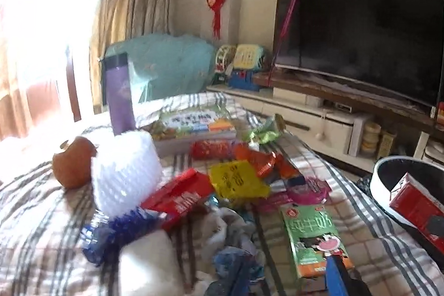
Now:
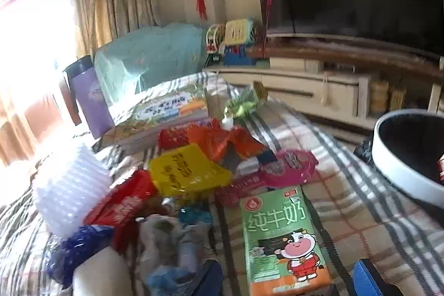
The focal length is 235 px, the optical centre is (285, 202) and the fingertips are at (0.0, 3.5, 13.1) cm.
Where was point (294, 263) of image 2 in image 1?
[327, 254]
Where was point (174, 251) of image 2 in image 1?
[231, 239]
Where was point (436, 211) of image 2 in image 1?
[418, 235]
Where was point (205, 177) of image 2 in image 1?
[253, 188]
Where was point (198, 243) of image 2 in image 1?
[252, 236]
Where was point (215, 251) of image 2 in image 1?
[256, 246]
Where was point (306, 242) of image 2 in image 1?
[334, 241]
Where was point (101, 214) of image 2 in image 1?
[160, 202]
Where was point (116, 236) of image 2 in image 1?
[169, 224]
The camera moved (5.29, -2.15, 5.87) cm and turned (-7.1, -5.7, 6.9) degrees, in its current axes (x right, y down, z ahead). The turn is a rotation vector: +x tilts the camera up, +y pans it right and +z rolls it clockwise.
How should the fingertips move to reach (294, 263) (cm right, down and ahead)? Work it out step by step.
Same point in image 1: (327, 254)
Lens distortion: small
With the camera's turn undone = (327, 254) rotated by (7.1, 5.7, -6.9) degrees = (355, 218)
Disparity in x = 355 − 294 = 61 px
Pixels from centre = 355 − 285 = 70 px
Depth = (focal length × move right − pixels from centre × move ahead) / disparity = (235 × 5.29 − 70 × 5.87) / 61 = (1243.15 − 410.9) / 61 = 832.25 / 61 = 13.6 cm
Right of the camera = (x − centre x) × depth / focal length = (294 − 285) × 13.6 / 235 = 0.5 cm
Down from the camera = (y − centre y) × depth / focal length = (263 − 202) × 13.6 / 235 = 3.5 cm
Offset = (right, down, depth) − fingertips = (0.5, 3.5, 13.6) − (0.0, 3.5, 13.1) = (0.5, 0.0, 0.5) cm
If I closed now, would that point be between the fingertips? yes
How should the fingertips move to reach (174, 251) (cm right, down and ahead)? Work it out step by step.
Same point in image 1: (231, 239)
Lens distortion: too large to triangulate
Depth ≈ 13.9 cm
Right of the camera ≈ -7.2 cm
Down from the camera ≈ 3.2 cm
Offset = (right, down, depth) − fingertips = (-7.2, 3.2, 13.9) − (0.0, 3.5, 13.1) = (-7.2, -0.3, 0.8) cm
If I closed now, would that point be between the fingertips? no
